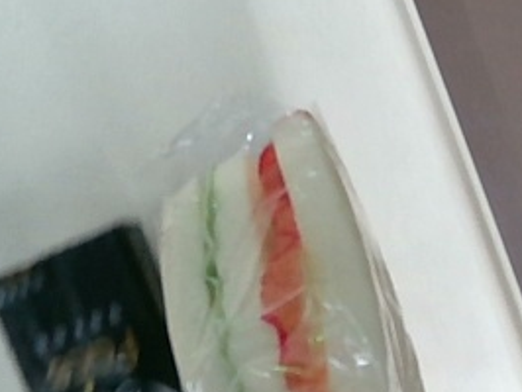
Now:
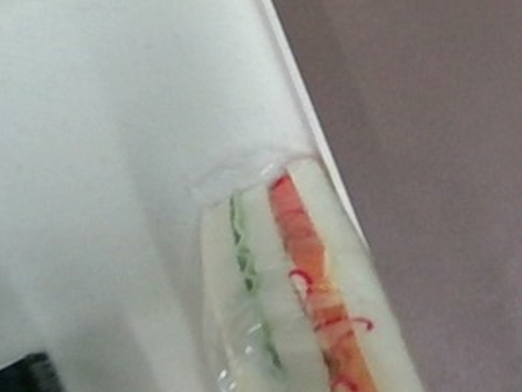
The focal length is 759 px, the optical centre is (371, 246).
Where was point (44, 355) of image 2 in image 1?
[137, 225]
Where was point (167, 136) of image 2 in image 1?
[259, 13]
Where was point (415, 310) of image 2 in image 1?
[497, 194]
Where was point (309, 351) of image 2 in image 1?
moved
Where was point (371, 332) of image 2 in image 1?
moved
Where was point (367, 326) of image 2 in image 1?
moved
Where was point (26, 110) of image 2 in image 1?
out of view
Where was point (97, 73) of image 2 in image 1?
out of view
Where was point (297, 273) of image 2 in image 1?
moved
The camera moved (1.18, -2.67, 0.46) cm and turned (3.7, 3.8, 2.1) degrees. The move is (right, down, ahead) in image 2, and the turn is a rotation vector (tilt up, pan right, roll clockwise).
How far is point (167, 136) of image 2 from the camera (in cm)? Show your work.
In image 1: (259, 13)
Lens distortion: small
Without the rotation = (259, 13) rotated by (-3.7, -3.8, -2.1) degrees = (202, 68)
Shift in y = 68 - 136 = -68 px
Pixels from centre = 68 - 246 = -178 px
Depth = (focal length × move down - pixels from centre × move ahead) / shift = (759 × (-2.67) - (-178) × 0.46) / (-68) = (-2026.53 - (-81.88)) / (-68) = -1944.65 / (-68) = 28.6 cm
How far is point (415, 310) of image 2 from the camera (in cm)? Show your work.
In image 1: (497, 194)
Lens distortion: small
Without the rotation = (497, 194) rotated by (-3.7, -3.8, -2.1) degrees = (444, 240)
Shift in y = 240 - 310 = -70 px
Pixels from centre = 240 - 246 = -6 px
Depth = (focal length × move down - pixels from centre × move ahead) / shift = (759 × (-2.67) - (-6) × 0.46) / (-70) = (-2026.53 - (-2.76)) / (-70) = -2023.77 / (-70) = 28.9 cm
